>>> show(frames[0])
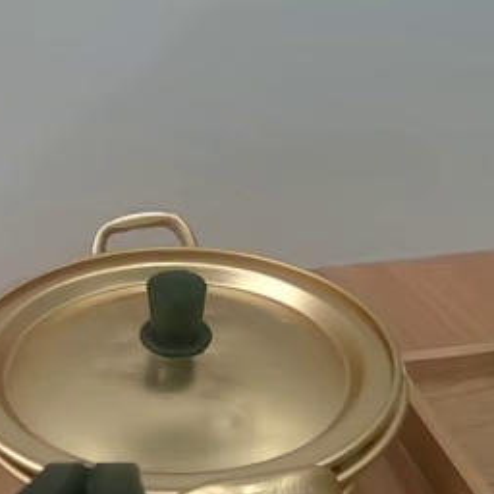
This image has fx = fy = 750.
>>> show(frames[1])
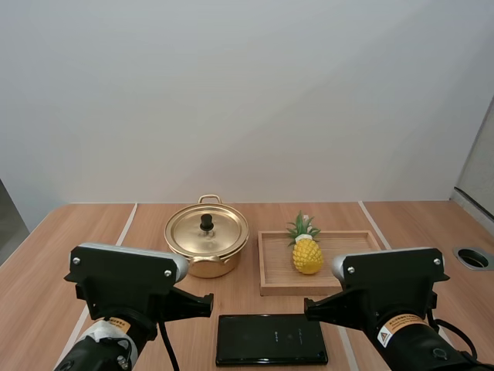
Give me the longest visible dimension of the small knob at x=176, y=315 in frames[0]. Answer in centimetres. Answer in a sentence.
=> I make the small knob at x=176, y=315 in frames[0] about 3.3 cm.
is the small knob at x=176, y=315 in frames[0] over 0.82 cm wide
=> yep
